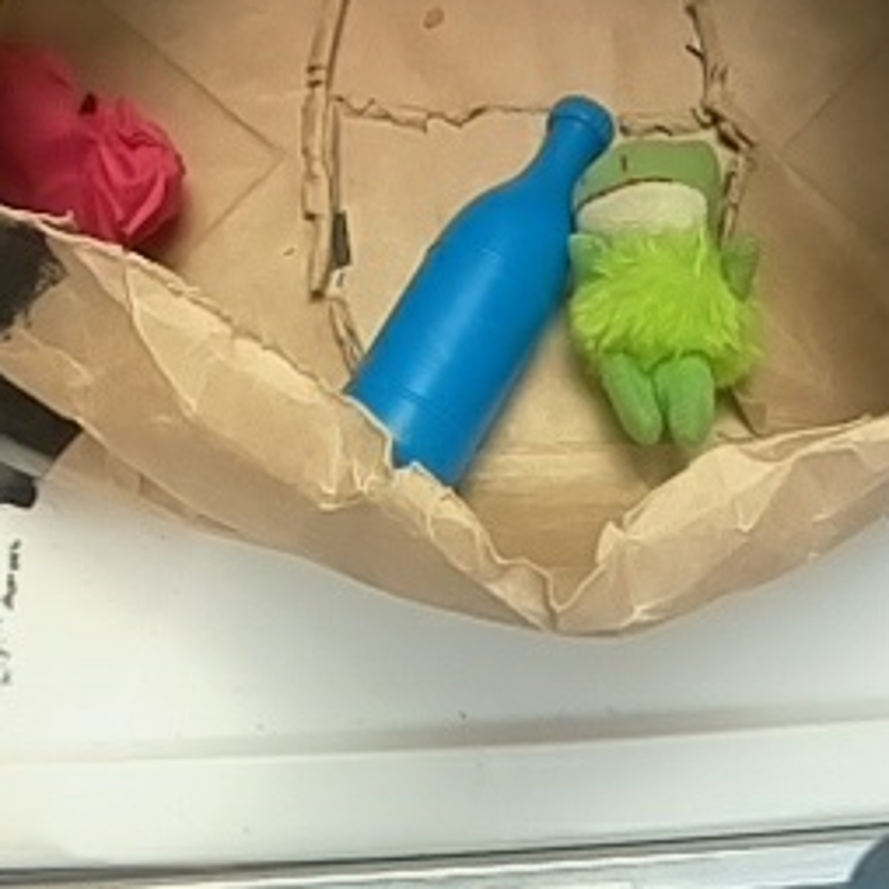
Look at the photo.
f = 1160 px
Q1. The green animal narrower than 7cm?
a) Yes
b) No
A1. a)

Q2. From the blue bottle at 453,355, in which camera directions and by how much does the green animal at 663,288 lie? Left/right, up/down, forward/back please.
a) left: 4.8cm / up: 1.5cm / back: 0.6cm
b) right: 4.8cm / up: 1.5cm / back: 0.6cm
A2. b)

